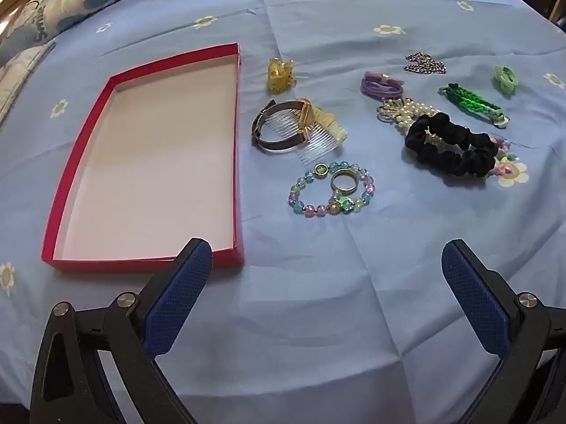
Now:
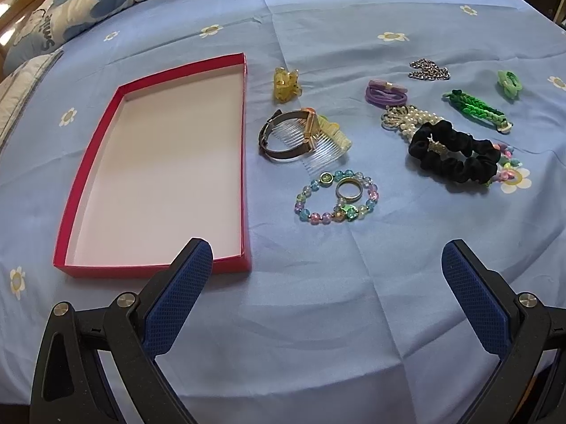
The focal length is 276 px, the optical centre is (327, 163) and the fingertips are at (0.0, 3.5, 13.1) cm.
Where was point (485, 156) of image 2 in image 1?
[483, 149]
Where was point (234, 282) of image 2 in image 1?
[226, 277]
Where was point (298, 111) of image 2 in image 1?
[292, 101]
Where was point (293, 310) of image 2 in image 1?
[288, 306]
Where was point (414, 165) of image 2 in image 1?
[411, 158]
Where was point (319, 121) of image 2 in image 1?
[314, 112]
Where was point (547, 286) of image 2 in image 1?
[546, 280]
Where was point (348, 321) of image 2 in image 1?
[345, 317]
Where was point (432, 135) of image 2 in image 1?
[429, 127]
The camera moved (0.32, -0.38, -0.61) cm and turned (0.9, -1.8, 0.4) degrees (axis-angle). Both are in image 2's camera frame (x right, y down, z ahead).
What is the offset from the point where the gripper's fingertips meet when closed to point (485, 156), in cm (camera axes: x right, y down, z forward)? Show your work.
Same point in image 1: (483, 149)
Lens distortion: too large to triangulate
Estimated depth ~ 23.1 cm
Right of the camera ~ 14.9 cm
Down from the camera ~ -0.7 cm
Offset = (right, down, depth) - fingertips = (14.9, -0.7, 23.1) - (0.0, 3.5, 13.1) = (14.9, -4.2, 10.0) cm
Between the fingers? no
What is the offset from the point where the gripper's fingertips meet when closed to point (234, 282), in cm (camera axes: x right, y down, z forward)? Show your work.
Same point in image 1: (226, 277)
Lens distortion: too large to triangulate
Estimated depth ~ 18.5 cm
Right of the camera ~ -7.0 cm
Down from the camera ~ 9.0 cm
Offset = (right, down, depth) - fingertips = (-7.0, 9.0, 18.5) - (0.0, 3.5, 13.1) = (-7.0, 5.5, 5.4) cm
Between the fingers? no
